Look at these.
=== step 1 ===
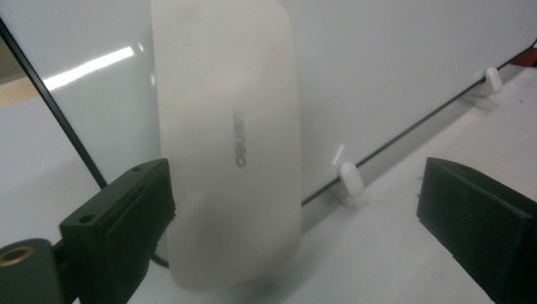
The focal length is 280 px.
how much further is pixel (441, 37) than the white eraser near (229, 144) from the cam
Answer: 3.5in
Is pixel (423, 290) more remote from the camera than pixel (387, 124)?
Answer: Nope
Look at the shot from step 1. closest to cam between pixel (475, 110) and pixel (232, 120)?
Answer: Pixel (232, 120)
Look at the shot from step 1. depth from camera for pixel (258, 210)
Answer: 4.7in
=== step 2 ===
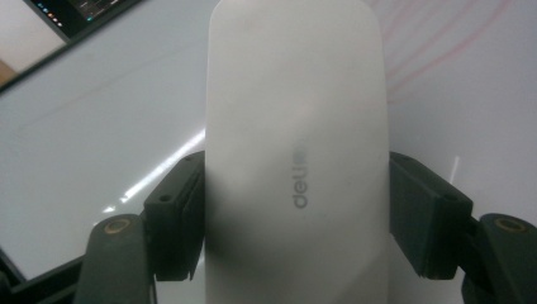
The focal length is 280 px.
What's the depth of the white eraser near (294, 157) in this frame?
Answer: 3.5in
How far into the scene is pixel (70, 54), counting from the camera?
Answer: 4.5in
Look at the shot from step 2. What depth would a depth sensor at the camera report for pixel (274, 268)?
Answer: 3.4in
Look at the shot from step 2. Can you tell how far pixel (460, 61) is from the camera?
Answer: 6.0in
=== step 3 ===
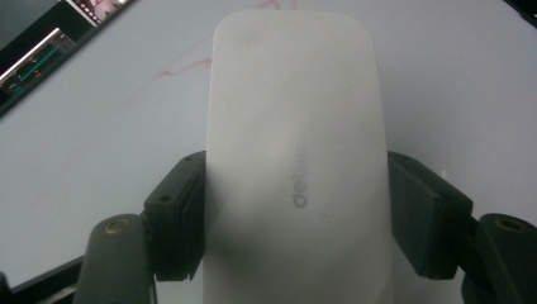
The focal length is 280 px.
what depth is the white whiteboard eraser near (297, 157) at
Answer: 3.6in
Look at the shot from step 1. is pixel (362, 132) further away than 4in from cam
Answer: Yep
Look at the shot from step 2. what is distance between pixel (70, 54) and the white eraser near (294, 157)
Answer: 4.1in
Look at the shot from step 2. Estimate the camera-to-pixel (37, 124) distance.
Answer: 4.4in
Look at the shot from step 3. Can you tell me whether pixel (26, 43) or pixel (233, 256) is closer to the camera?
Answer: Pixel (233, 256)
